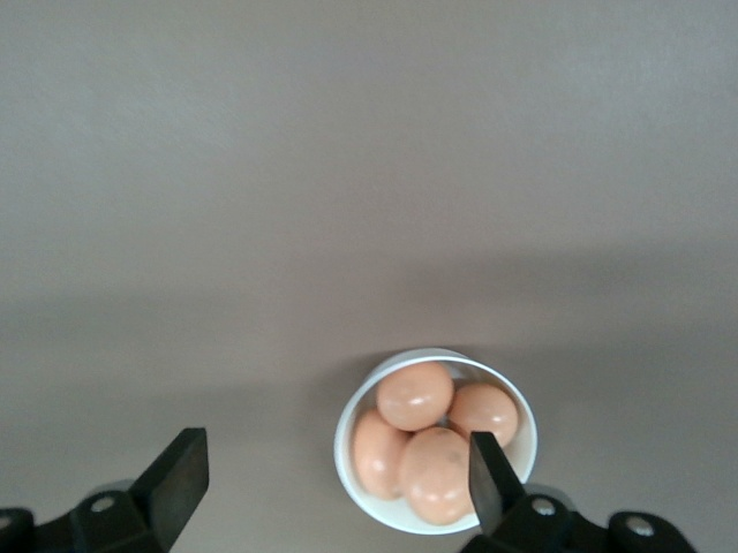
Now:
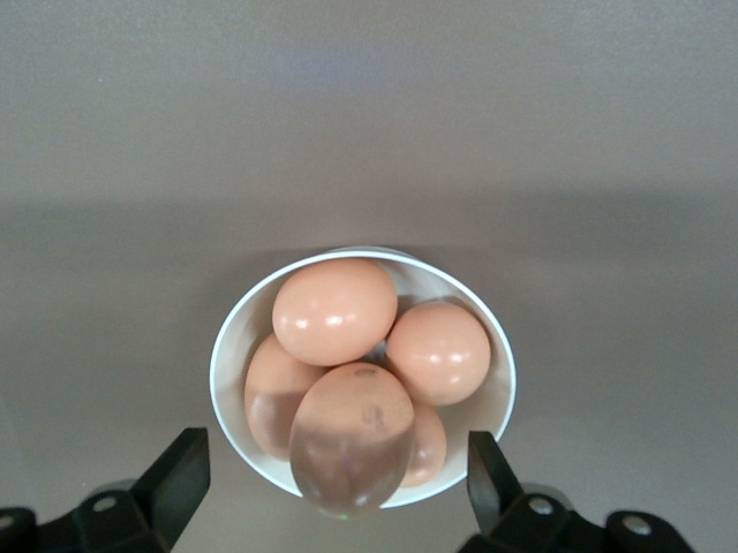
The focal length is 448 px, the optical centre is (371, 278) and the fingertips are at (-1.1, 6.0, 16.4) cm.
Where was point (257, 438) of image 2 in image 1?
[365, 483]
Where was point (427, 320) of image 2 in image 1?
[475, 396]
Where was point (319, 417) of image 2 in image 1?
[420, 463]
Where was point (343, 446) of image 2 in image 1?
[439, 481]
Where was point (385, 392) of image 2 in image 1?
[458, 444]
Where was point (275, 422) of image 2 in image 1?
[380, 470]
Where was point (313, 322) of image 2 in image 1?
[406, 403]
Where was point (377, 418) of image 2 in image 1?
[458, 460]
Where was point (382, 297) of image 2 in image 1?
[444, 384]
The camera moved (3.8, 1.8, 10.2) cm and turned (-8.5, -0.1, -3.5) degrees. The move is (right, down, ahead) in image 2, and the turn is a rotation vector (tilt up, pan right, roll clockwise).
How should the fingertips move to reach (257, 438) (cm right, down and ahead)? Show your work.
In image 1: (365, 483)
Lens distortion: small
Without the rotation = (365, 483) rotated by (8.5, 0.1, 3.5) degrees = (356, 407)
Parallax in x = 356 - 257 = 99 px
Pixels from centre = 356 - 371 = -15 px
Depth = (focal length × move right - pixels from centre × move ahead) / parallax = (448 × 3.8 - (-15) × 10.2) / 99 = (1702.4 - (-153)) / 99 = 1855.4 / 99 = 18.7 cm
Right of the camera = (x - centre x) × depth / focal length = (257 - 371) × 18.7 / 448 = -4.8 cm
Down from the camera = (y - centre y) × depth / focal length = (438 - 278) × 18.7 / 448 = 6.7 cm
From the fingertips = (right, down, depth) - fingertips = (-4.8, 6.7, 18.7) - (-1.1, 6.0, 16.4) = (-3.7, 0.7, 2.3) cm
If I closed now, would that point be between the fingertips? no
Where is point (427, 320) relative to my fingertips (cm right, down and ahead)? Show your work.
In image 1: (475, 396)
Lens distortion: small
Without the rotation = (475, 396) rotated by (8.5, 0.1, 3.5) degrees = (468, 333)
Parallax in x = 468 - 427 = 41 px
Pixels from centre = 468 - 371 = 97 px
Depth = (focal length × move right - pixels from centre × move ahead) / parallax = (448 × 3.8 - 97 × 10.2) / 41 = (1702.4 - 989.4) / 41 = 713 / 41 = 17.4 cm
Right of the camera = (x - centre x) × depth / focal length = (427 - 371) × 17.4 / 448 = 2.2 cm
Down from the camera = (y - centre y) × depth / focal length = (320 - 278) × 17.4 / 448 = 1.6 cm
From the fingertips = (right, down, depth) - fingertips = (2.2, 1.6, 17.4) - (-1.1, 6.0, 16.4) = (3.3, -4.4, 1.0) cm
If I closed now, would that point be between the fingertips? no
